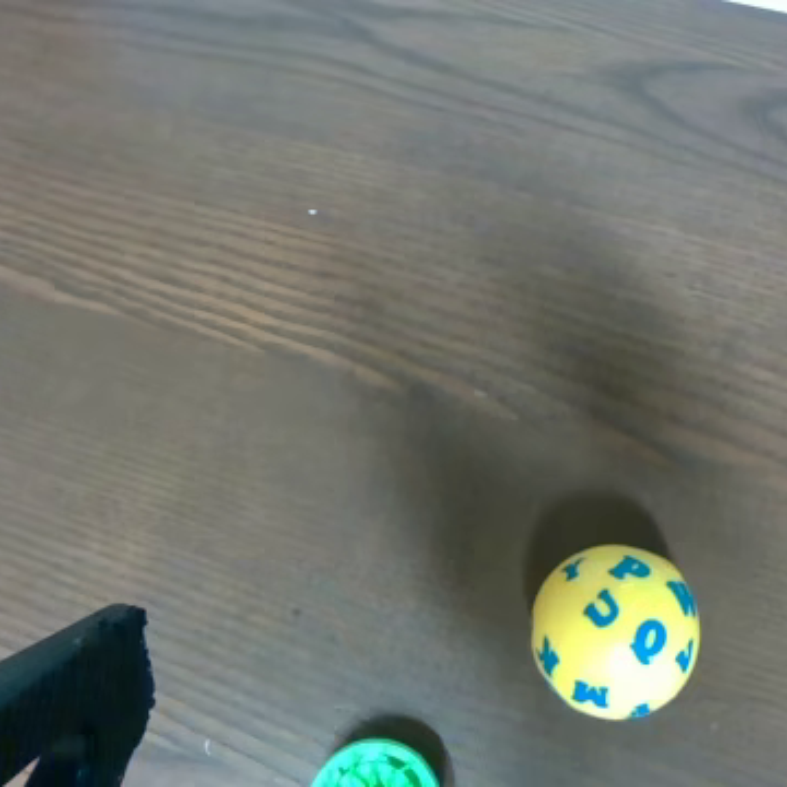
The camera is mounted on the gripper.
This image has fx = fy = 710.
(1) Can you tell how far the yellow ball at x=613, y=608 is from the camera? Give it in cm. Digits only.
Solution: 25.4
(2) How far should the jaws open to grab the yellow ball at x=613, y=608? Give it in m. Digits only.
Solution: 0.060
